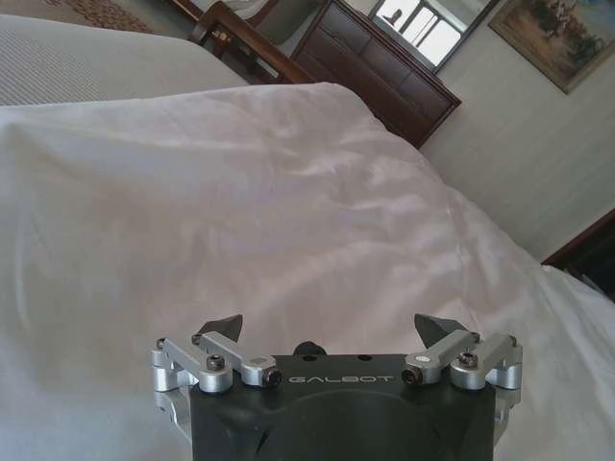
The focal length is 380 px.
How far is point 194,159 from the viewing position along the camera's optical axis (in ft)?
1.05

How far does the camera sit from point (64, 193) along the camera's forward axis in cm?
20.2

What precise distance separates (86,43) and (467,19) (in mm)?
2824

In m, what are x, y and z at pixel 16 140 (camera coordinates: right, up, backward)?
(-0.156, 0.051, -0.200)

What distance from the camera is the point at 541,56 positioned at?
2.77 m

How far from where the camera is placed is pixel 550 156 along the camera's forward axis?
9.894 feet

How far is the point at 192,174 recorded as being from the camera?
311 mm

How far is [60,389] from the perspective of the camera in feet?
0.50

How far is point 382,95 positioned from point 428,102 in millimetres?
317

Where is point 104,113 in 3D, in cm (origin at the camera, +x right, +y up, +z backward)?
(-16.0, 9.5, -29.4)

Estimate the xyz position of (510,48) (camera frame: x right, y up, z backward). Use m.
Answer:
(1.498, 1.398, -2.803)

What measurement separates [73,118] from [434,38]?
316.6cm

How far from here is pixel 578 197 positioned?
3083 millimetres

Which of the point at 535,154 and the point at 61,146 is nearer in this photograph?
the point at 61,146

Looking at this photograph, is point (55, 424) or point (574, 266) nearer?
point (55, 424)

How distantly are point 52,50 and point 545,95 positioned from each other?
3.22 meters

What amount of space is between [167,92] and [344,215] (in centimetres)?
61.2

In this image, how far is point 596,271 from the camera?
120.73 inches

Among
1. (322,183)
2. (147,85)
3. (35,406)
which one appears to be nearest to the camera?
(35,406)

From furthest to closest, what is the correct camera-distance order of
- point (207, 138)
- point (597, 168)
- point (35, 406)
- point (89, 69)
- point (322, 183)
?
point (597, 168), point (89, 69), point (322, 183), point (207, 138), point (35, 406)

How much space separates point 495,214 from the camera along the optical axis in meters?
3.28

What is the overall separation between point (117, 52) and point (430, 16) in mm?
2665

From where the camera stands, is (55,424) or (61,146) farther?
(61,146)
